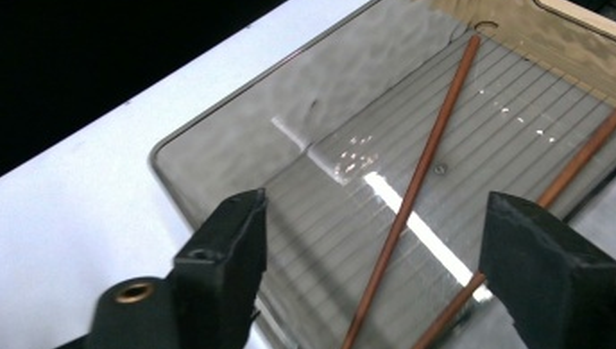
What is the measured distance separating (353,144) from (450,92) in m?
0.076

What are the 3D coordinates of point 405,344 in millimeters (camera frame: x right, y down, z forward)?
(50, 86, 191)

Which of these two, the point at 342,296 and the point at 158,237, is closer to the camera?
the point at 342,296

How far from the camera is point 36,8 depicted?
1.200 feet

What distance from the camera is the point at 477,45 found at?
283mm

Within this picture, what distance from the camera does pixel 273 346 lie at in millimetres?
140

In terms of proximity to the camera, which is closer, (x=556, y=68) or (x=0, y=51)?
(x=556, y=68)

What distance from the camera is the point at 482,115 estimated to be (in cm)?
25.3

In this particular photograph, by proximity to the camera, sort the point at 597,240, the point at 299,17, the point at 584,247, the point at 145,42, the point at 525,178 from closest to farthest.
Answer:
1. the point at 584,247
2. the point at 597,240
3. the point at 525,178
4. the point at 299,17
5. the point at 145,42

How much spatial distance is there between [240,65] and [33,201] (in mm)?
192

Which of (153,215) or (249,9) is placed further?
(249,9)

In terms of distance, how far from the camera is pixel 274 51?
0.340 m

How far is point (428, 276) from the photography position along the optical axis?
0.675ft

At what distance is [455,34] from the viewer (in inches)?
11.62

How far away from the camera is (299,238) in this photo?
238 mm

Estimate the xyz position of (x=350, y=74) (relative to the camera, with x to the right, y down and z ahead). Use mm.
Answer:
(28, -65, 252)

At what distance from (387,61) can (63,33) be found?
1.007ft

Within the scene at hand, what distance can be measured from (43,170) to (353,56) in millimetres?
262

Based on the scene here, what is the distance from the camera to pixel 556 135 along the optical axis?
0.232 metres

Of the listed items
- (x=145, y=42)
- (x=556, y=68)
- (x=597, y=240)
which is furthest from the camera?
(x=145, y=42)

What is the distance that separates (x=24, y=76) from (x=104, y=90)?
0.211ft

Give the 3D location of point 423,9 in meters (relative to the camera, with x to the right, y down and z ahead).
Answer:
(0.077, -0.109, 0.256)

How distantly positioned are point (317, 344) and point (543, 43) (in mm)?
252
